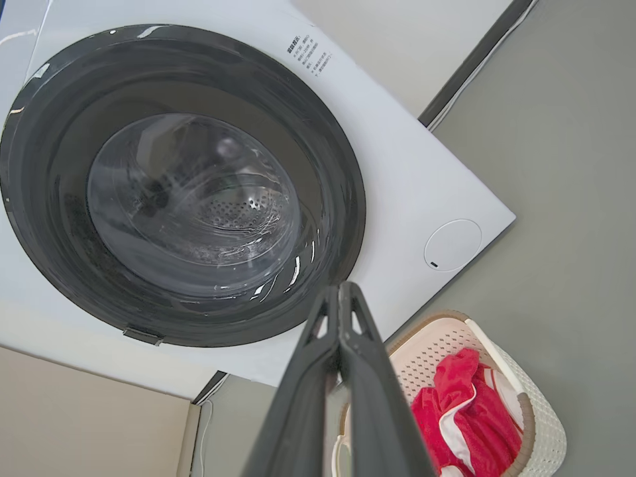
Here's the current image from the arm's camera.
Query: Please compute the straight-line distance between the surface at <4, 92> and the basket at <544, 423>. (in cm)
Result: 69.5 centimeters
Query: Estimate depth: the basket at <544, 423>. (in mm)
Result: 313 millimeters
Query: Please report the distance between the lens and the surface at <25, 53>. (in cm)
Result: 36.3 centimeters
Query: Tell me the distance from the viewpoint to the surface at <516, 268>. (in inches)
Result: 21.1 inches
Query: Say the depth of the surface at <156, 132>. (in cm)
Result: 44.4 centimeters
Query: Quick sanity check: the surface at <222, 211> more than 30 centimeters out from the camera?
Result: yes
